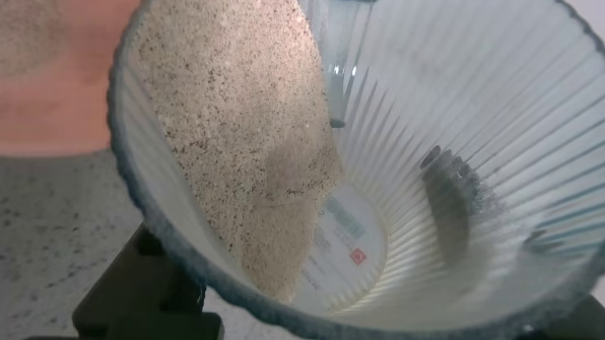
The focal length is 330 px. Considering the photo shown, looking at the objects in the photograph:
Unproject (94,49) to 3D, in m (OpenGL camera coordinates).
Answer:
(-0.095, 0.055, -0.148)

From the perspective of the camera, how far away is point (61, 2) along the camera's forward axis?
149 mm

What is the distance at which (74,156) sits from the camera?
0.563 ft

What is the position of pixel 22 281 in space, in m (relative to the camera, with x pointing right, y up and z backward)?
(-0.135, -0.054, -0.155)

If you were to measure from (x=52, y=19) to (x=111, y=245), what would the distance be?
12.1 cm

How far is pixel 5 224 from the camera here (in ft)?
0.49

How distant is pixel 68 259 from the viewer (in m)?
0.17

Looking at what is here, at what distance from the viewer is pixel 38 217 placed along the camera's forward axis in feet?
0.52

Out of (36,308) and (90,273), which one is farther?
(90,273)

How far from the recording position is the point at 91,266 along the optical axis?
182 mm

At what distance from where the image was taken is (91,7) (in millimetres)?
153

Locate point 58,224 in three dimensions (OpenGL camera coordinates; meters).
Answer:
(-0.126, -0.028, -0.167)

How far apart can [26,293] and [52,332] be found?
26mm

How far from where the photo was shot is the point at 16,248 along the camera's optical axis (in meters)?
0.15

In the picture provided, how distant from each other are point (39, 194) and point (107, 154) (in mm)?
39

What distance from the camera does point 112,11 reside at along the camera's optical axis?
0.15 m

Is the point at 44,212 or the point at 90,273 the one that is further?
the point at 90,273

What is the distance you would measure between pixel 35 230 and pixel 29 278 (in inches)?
0.91

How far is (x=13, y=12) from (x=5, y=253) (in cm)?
10.7

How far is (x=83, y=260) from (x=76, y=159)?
5.5 cm
